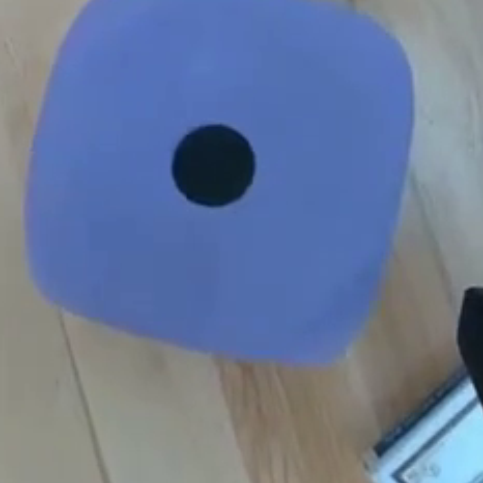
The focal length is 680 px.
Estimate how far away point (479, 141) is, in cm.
20.7
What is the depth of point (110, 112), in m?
0.140
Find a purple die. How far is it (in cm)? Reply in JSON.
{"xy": [224, 131], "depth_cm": 13.7}
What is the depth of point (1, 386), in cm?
22.4
